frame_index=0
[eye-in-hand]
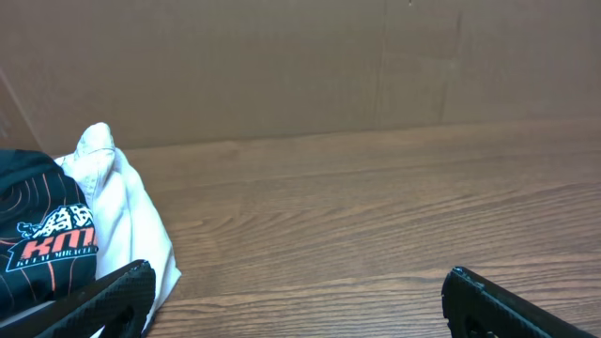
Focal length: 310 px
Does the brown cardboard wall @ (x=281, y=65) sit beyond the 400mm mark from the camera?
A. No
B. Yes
B.
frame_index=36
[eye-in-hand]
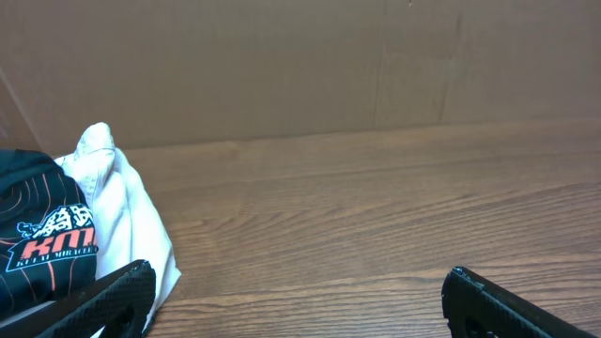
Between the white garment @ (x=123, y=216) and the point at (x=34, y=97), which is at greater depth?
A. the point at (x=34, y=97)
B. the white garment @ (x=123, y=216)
A.
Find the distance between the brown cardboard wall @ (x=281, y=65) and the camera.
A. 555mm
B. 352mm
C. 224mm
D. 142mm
A.
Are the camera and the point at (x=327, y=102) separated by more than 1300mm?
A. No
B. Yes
A.
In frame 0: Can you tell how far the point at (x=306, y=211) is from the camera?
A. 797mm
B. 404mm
B.
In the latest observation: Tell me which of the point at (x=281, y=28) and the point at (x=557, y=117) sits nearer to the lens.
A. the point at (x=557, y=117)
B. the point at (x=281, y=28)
B.
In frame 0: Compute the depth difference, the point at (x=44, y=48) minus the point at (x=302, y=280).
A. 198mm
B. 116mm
A.
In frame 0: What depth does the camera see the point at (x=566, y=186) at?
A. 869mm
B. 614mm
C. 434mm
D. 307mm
C.
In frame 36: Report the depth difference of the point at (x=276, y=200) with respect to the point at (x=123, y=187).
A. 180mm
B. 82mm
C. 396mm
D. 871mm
B.
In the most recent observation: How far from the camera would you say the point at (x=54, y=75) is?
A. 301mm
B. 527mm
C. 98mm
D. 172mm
B.
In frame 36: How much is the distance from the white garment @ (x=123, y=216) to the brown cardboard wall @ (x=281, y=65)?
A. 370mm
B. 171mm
A.
